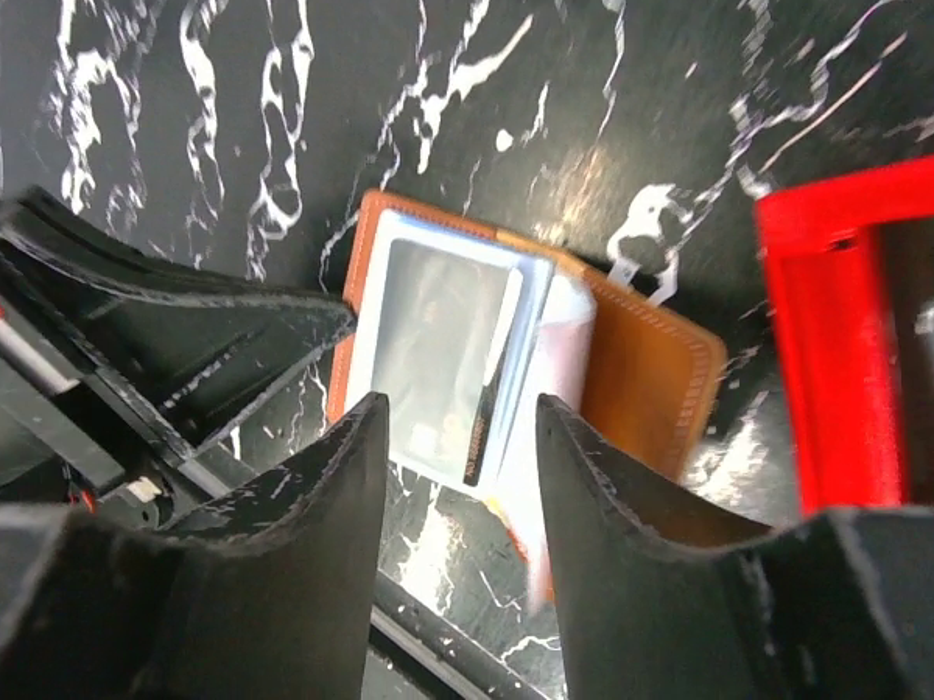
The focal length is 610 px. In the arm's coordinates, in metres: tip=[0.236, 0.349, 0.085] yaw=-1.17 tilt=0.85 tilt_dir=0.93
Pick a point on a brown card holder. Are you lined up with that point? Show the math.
Brown card holder: pixel (654, 369)
Going straight down, the gripper lands at: (560, 363)
Error right in the picture ≈ 0.027 m
Error up in the picture ≈ -0.002 m
Picture right, in the arm's axes = (cos(yaw), sin(yaw)) = (cos(-1.17), sin(-1.17)) = (0.390, -0.921)
Picture up, in the arm's axes = (-sin(yaw), cos(yaw)) = (0.921, 0.390)
Move = error right × picture right + error up × picture up = 0.027 × (0.390, -0.921) + (-0.002) × (0.921, 0.390) = (0.009, -0.026) m
Target = tip + move = (0.236, 0.349) + (0.009, -0.026) = (0.245, 0.323) m
Distance to move = √(0.009² + (-0.026)²) = 0.028 m
Lined up (within 0.02 m)? 0.028 ≥ 0.02, so no
